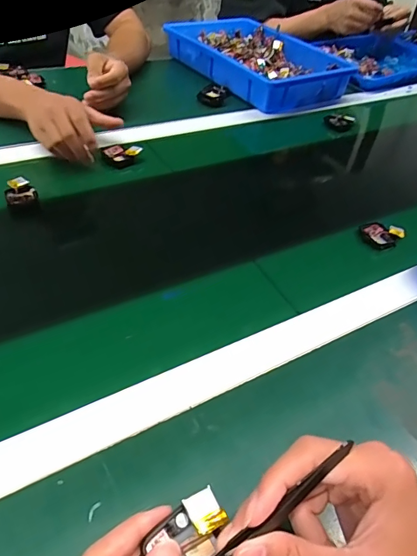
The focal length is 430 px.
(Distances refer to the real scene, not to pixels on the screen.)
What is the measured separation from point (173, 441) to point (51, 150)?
1.442ft

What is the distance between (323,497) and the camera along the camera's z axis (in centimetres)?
25.4

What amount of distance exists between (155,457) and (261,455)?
8.4cm

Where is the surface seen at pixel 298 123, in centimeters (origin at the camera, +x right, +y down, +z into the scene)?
(16.8, -28.8, 80.2)

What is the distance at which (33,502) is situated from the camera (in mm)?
302

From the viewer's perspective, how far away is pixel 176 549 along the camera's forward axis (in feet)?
0.73

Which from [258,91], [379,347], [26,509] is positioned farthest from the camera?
[258,91]

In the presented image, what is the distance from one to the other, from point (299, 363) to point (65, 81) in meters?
0.74

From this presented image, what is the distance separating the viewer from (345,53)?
101.6 centimetres

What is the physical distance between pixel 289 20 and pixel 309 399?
1.04 meters

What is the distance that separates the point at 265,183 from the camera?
1689mm

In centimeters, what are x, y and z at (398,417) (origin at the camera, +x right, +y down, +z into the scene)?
(16.7, 12.3, 37.8)

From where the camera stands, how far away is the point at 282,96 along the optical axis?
0.78 metres

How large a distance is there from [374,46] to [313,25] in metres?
0.21

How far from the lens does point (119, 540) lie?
22.5 cm

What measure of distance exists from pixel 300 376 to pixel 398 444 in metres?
0.10

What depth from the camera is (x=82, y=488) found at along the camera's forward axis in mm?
312

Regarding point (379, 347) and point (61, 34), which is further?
point (61, 34)

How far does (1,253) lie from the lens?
1062 millimetres

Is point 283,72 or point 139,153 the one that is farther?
point 283,72

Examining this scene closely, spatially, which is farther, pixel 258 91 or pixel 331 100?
pixel 331 100

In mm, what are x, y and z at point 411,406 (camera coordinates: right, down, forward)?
(183, 115, 387)

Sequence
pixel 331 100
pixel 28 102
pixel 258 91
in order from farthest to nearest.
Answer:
1. pixel 331 100
2. pixel 258 91
3. pixel 28 102
